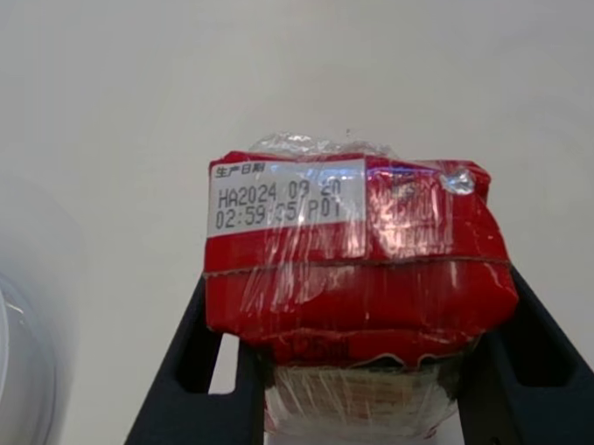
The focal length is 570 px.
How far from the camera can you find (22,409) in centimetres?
15.7

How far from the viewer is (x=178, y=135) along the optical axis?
0.218 metres

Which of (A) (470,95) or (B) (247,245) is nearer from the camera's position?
(B) (247,245)

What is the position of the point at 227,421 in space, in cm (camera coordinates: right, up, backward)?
(-0.9, -2.6, -7.3)

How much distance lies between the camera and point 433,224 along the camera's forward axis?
0.081 metres

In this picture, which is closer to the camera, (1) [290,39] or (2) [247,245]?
(2) [247,245]

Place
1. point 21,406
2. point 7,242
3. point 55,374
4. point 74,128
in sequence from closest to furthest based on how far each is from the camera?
point 21,406
point 55,374
point 7,242
point 74,128

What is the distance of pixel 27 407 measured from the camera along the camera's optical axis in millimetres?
160

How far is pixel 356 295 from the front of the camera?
0.257 feet

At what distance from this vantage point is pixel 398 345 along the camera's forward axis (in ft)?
0.259

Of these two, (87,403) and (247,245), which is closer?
(247,245)

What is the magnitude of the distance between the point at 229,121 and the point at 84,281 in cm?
8.0

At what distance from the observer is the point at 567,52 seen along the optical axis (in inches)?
9.33

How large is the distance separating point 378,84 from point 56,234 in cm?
13.5

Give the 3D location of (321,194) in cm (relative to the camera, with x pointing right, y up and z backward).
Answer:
(0.4, 0.4, -8.4)

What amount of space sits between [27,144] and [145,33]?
0.223ft

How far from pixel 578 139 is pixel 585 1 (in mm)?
77

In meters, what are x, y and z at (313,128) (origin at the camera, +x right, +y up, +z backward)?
(0.007, 0.036, -0.219)

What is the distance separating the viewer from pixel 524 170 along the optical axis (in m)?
0.210

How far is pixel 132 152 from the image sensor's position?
0.215m

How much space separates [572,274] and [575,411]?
0.133m

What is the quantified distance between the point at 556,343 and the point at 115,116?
0.187 m

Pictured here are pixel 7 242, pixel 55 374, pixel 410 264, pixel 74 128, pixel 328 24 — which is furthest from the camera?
pixel 328 24
